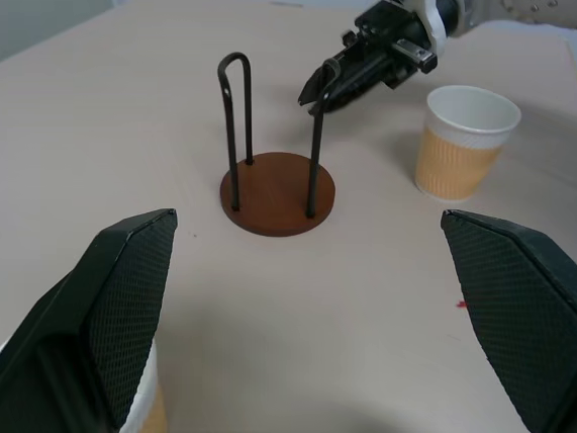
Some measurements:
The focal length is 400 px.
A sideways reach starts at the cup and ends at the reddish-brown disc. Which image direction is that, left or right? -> Left
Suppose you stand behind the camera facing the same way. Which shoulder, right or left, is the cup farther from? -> Left
